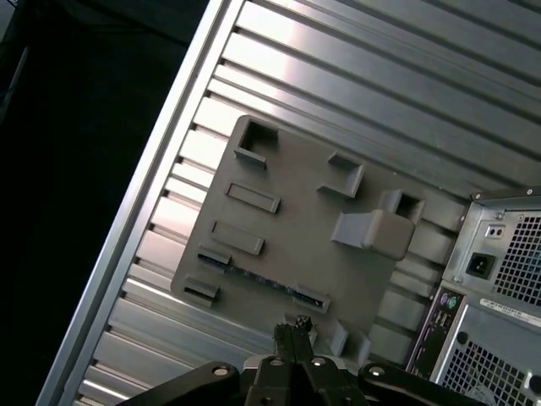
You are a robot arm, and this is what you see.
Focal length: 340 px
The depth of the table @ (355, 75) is 37.3 centimeters.
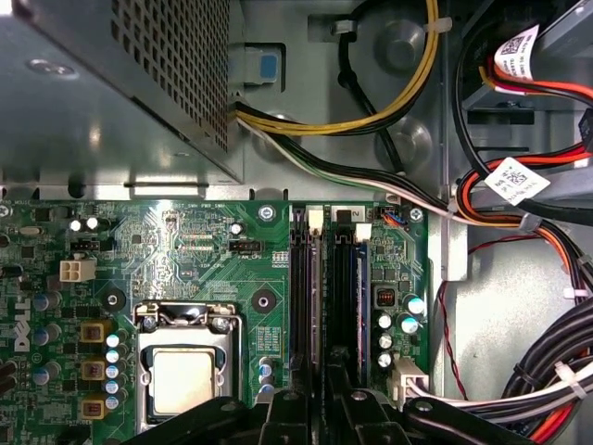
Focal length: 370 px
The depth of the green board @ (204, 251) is 18.1 centimeters.
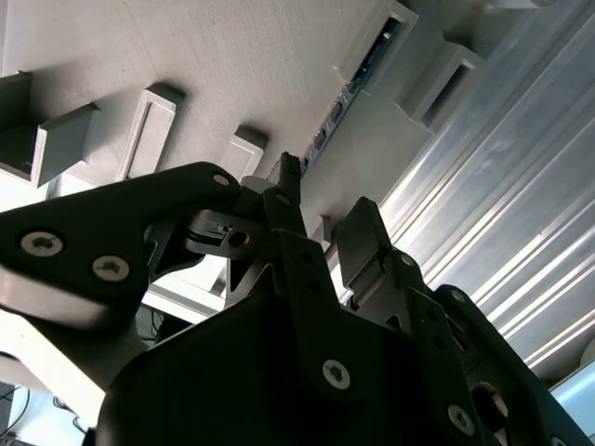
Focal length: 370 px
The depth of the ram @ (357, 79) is 15.7 centimeters.
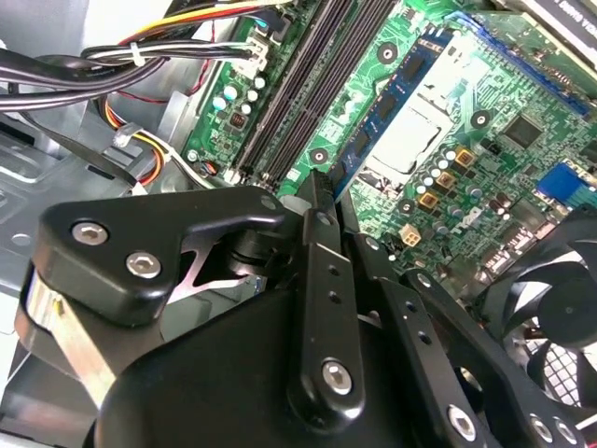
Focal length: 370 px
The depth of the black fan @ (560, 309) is 19.5 centimeters.
